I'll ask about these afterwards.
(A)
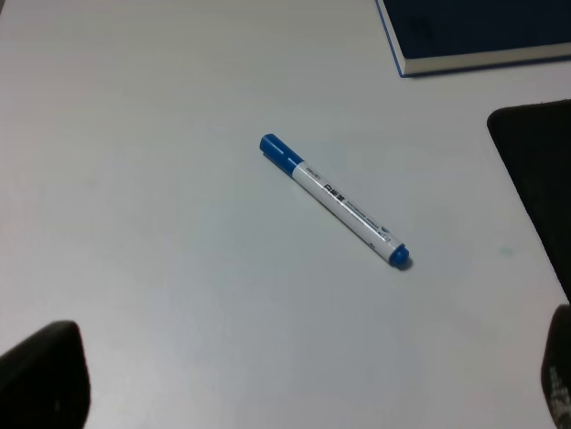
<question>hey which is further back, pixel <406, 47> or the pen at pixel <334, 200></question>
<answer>Pixel <406, 47>, it's more distant.</answer>
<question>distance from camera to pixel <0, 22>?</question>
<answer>494 mm, roughly.</answer>
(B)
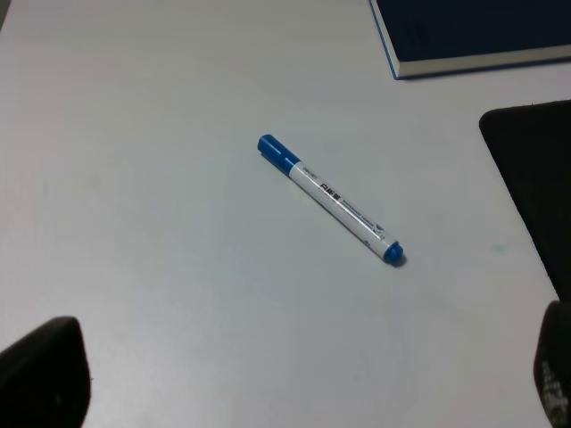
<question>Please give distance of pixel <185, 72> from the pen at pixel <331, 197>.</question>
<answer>Somewhere around 181 mm.</answer>
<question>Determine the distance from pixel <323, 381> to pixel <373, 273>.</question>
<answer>I'd say 82 mm.</answer>
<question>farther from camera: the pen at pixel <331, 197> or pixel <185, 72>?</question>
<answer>That's pixel <185, 72>.</answer>
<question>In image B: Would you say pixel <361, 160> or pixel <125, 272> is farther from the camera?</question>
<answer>That would be pixel <361, 160>.</answer>
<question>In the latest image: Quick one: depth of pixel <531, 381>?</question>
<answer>I'd say 334 mm.</answer>
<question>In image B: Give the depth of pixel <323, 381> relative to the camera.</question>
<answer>It's 330 mm away.</answer>
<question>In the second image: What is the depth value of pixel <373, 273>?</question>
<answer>I'd say 370 mm.</answer>
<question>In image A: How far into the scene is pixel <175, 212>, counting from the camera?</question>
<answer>Close to 393 mm.</answer>
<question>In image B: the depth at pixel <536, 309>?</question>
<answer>I'd estimate 359 mm.</answer>
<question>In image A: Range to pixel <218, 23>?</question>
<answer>The camera is 498 mm from pixel <218, 23>.</answer>
